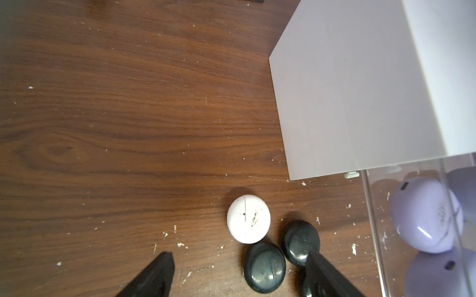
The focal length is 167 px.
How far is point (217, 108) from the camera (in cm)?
21.0
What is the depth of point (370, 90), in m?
0.114
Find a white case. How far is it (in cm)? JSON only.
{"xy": [248, 222], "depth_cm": 17.8}
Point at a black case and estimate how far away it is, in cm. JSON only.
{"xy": [265, 267], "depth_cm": 17.4}
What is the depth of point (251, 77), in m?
0.229
